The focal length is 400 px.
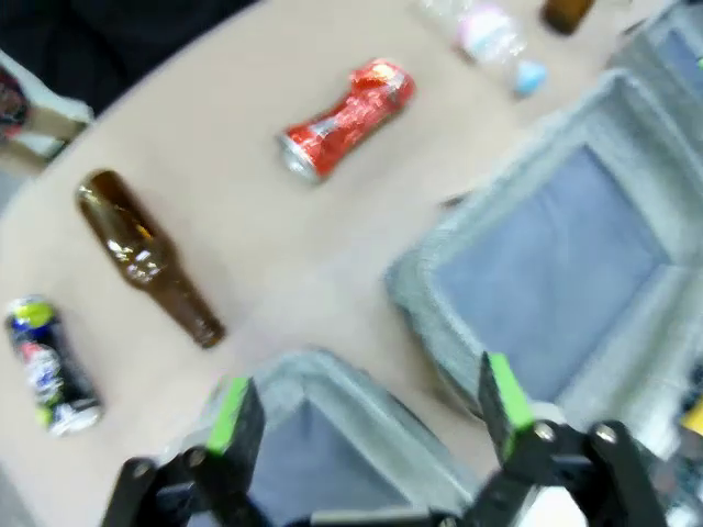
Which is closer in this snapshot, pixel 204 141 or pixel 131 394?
pixel 131 394

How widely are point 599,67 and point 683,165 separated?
18.1 centimetres

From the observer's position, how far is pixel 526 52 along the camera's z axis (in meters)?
0.38

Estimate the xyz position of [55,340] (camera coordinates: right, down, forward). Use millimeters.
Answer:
(-277, 67, 296)

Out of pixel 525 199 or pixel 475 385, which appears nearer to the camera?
pixel 475 385

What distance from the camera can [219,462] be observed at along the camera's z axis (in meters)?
0.09

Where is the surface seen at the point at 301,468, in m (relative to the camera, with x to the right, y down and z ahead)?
(-0.041, 0.164, 0.300)

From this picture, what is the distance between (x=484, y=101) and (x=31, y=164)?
126.3 cm

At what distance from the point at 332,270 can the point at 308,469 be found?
16.9 cm

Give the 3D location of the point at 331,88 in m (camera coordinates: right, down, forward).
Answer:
(-0.020, -0.178, 0.364)

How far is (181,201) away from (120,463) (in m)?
0.26

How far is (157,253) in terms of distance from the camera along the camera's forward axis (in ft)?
0.96

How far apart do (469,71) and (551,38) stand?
0.14 m

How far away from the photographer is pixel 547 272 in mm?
327

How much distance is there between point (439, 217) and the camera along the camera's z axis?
342 mm

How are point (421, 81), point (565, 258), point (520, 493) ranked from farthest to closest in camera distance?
point (421, 81) → point (565, 258) → point (520, 493)

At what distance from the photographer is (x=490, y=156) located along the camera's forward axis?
0.35m

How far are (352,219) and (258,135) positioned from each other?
122 millimetres

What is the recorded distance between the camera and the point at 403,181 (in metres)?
0.35

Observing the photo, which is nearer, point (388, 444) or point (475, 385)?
point (475, 385)

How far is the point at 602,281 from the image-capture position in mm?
325

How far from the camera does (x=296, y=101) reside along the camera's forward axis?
36.1cm

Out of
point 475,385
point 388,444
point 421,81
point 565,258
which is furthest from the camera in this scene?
point 421,81
